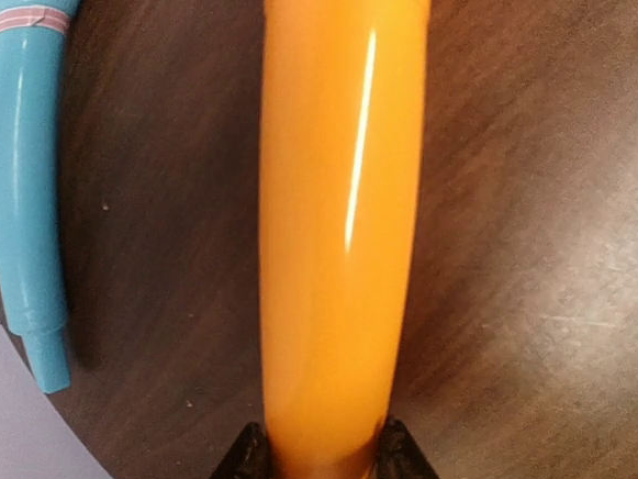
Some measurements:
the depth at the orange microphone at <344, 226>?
6.7 centimeters

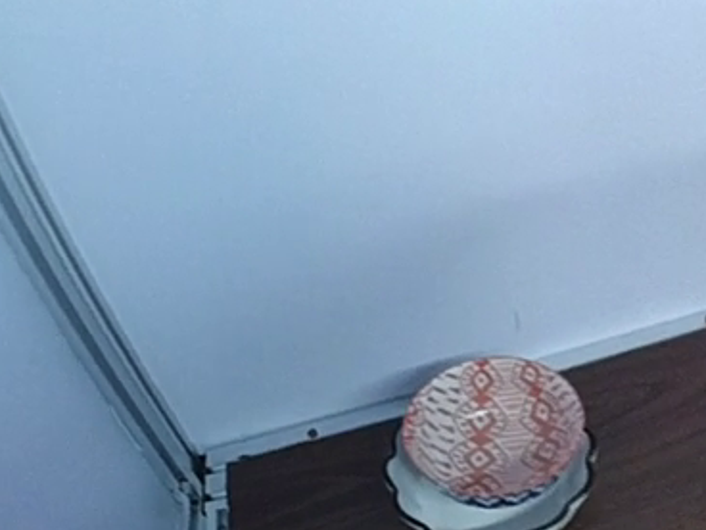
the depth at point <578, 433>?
36.9 centimeters

